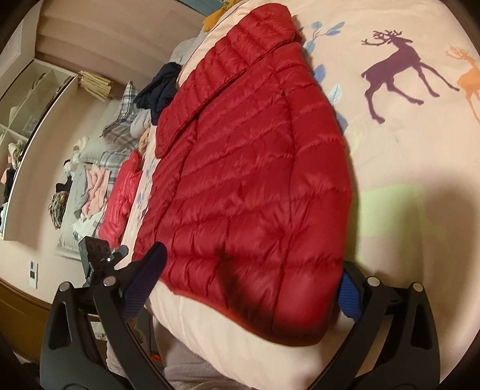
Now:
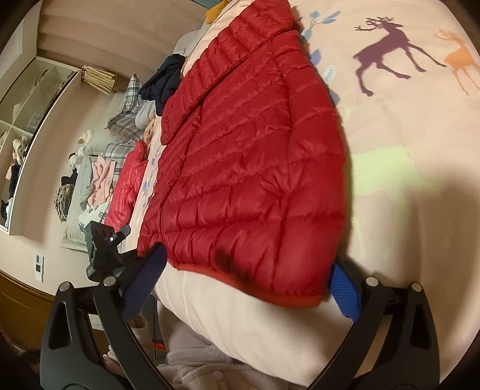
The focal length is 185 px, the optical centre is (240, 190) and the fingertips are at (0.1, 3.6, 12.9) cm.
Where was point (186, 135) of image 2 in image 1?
[180, 151]
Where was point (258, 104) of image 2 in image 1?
[258, 125]
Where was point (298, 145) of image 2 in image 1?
[302, 179]
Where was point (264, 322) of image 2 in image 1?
[263, 353]
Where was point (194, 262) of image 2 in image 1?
[191, 290]
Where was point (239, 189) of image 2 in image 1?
[237, 223]
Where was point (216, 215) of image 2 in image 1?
[213, 248]
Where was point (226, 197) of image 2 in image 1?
[223, 229]
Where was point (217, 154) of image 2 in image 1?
[213, 178]
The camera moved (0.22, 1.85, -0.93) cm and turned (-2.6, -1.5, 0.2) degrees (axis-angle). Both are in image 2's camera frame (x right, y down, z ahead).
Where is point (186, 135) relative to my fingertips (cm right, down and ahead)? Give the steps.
Match in image 1: (180, 151)
Lens distortion: small
With the camera's turn undone = (180, 151) rotated by (2.6, 1.5, -0.2) degrees = (185, 143)
Shift in y = 143 − 135 = 8 px, too small to triangulate
Depth ≈ 31.7 cm
Right of the camera ≈ -9.9 cm
Down from the camera ≈ -10.1 cm
Offset = (right, down, depth) − fingertips = (-9.9, -10.1, 31.7) − (0.1, 3.6, 12.9) = (-10.0, -13.7, 18.8) cm
Between the fingers? no
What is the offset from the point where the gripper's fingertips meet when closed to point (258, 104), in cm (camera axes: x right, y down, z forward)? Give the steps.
Match in image 1: (258, 125)
Lens distortion: too large to triangulate
Depth ≈ 17.4 cm
Right of the camera ≈ 1.9 cm
Down from the camera ≈ -8.7 cm
Offset = (right, down, depth) − fingertips = (1.9, -8.7, 17.4) − (0.1, 3.6, 12.9) = (1.8, -12.3, 4.5) cm
Between the fingers? no
